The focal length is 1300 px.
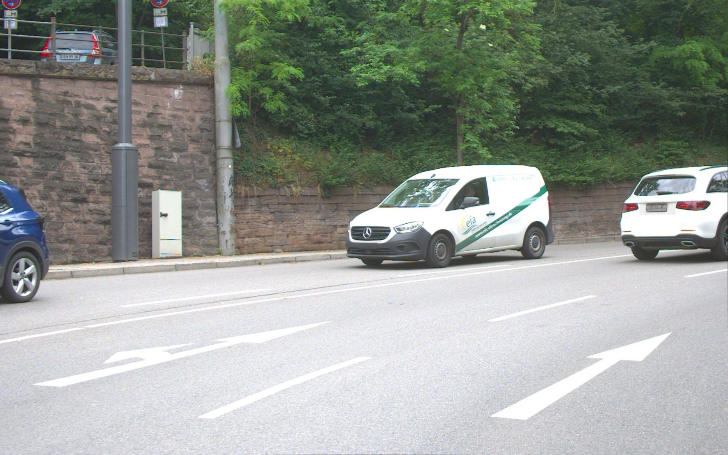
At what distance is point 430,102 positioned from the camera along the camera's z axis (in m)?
34.4

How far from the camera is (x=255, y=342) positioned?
1267cm

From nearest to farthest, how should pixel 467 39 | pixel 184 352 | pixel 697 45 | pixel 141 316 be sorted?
pixel 184 352 → pixel 141 316 → pixel 467 39 → pixel 697 45

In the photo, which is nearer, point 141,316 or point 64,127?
point 141,316

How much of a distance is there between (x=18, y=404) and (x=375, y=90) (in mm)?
24374

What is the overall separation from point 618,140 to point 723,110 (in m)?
4.04

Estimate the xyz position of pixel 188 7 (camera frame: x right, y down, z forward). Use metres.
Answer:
(-5.32, -6.60, 39.97)

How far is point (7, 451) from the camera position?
296 inches

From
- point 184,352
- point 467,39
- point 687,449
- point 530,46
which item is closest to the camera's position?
point 687,449

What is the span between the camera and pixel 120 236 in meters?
26.3

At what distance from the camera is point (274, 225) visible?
29.7 meters

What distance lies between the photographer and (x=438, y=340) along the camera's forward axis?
42.3ft

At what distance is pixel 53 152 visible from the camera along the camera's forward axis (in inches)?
999

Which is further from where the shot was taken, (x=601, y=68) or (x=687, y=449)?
(x=601, y=68)

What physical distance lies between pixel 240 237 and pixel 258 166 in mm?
2131

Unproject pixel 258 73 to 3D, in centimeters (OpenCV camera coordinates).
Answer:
(-235, -337, 2956)

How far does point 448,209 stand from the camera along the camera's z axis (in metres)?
22.9

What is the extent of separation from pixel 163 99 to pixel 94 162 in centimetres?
250

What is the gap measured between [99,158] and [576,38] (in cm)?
1500

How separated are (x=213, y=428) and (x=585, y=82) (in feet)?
100

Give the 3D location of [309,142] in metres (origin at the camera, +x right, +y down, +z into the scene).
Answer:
(-1.25, -1.94, 31.48)

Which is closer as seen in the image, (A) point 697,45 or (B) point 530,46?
(B) point 530,46

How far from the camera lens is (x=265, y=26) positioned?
2765cm
